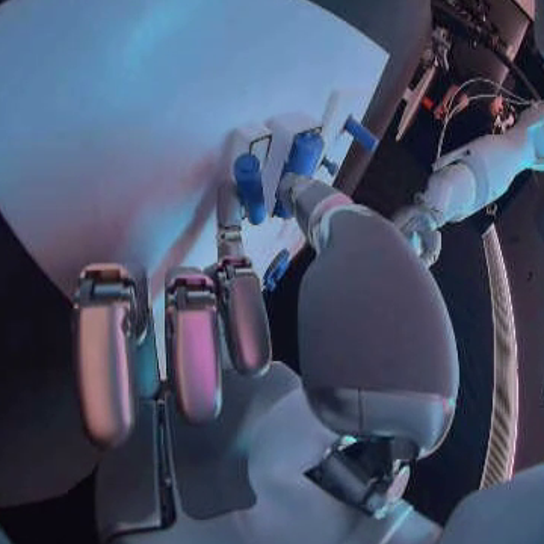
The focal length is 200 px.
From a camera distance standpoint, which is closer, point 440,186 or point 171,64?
point 171,64

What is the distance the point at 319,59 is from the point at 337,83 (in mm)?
49

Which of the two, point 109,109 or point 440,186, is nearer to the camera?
point 109,109

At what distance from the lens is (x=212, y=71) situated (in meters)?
0.07

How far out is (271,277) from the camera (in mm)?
360

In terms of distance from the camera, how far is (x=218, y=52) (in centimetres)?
6.5

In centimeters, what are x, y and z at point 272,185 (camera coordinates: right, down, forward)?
(0.1, -5.2, 14.6)

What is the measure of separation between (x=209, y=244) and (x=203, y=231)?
1.7 cm

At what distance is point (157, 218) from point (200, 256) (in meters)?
0.06

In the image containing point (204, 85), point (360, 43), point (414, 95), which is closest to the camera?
point (204, 85)

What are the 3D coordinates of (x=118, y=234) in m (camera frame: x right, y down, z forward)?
(-0.076, -0.013, 0.083)

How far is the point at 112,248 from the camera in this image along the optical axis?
8.4 cm

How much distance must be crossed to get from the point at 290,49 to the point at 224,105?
52mm

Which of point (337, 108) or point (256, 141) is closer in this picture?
point (256, 141)

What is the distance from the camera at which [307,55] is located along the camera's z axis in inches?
4.03

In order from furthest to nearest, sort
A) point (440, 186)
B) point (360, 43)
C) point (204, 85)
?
point (440, 186)
point (360, 43)
point (204, 85)

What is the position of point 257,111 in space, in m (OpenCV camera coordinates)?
(-0.008, -0.077, 0.107)

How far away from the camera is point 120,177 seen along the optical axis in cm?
6.8

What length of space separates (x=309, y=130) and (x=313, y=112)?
1.65 inches

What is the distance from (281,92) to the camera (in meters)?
0.11

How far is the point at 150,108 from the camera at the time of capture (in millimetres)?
60

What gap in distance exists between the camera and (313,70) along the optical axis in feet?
0.38

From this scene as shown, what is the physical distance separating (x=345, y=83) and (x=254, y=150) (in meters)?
0.14
